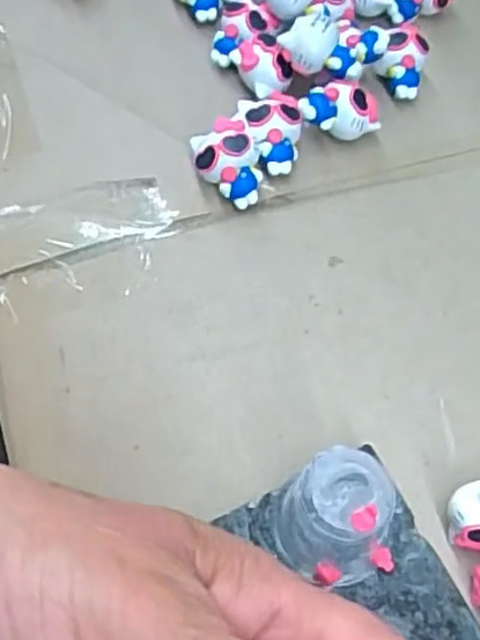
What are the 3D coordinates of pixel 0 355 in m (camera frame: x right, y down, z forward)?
(-0.091, 0.014, 0.286)

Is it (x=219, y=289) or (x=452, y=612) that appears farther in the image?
(x=219, y=289)

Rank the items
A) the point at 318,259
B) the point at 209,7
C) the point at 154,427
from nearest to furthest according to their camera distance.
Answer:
the point at 154,427 < the point at 318,259 < the point at 209,7

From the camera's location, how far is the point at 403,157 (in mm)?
332

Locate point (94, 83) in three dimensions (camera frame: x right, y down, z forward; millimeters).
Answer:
(-65, -104, 339)

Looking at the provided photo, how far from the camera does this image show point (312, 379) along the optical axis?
0.28 metres

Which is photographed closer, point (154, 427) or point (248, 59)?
point (154, 427)

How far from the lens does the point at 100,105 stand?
334 millimetres

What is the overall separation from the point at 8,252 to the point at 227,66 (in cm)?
12.9

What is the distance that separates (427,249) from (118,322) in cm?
12.7

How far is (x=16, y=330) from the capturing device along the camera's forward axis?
0.955ft

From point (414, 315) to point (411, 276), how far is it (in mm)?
17

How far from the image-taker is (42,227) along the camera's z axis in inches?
12.14

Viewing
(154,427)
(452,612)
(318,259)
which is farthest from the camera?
(318,259)

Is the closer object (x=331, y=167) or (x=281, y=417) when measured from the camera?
(x=281, y=417)

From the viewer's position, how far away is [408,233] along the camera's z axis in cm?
31.1

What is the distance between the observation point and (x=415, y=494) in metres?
0.27

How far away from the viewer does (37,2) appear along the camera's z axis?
1.193 ft

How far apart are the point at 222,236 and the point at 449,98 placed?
134 mm

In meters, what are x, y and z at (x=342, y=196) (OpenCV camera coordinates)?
(0.043, -0.052, 0.320)

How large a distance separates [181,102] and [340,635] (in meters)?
0.23

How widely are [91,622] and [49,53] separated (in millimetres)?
274

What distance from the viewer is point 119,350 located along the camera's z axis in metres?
0.28
